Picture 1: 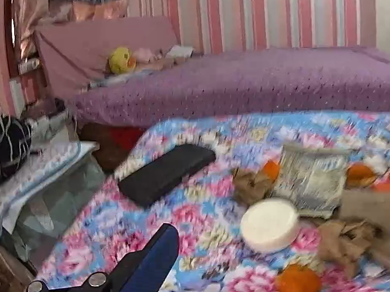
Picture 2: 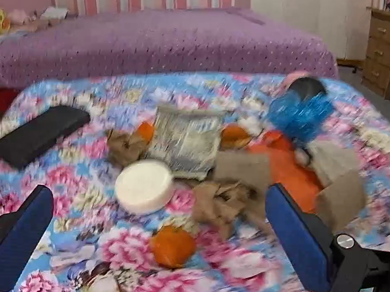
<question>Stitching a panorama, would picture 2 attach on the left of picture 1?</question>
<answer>no</answer>
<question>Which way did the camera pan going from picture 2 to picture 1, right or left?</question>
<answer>left</answer>
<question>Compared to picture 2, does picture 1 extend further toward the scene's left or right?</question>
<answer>left</answer>
